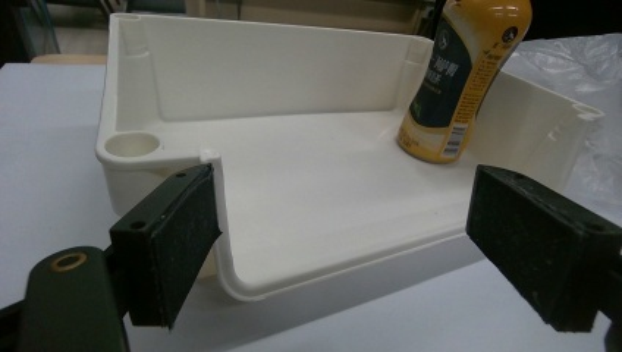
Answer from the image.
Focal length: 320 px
Give me the depth of the tray at (294,96). I need it in meters. 0.308
How far away does pixel (514,245) sit from the point where this was shot? I need it in meters. 0.081
Give me the range from the camera to pixel (549,258). I need it in meters. 0.070
depth of pixel (556,181)
I need it in meters. 0.214
For this image, is the camera closer to pixel (346,321) or not, when compared with pixel (509,134)? yes
Pixel (159,113) closer than pixel (366,129)? yes
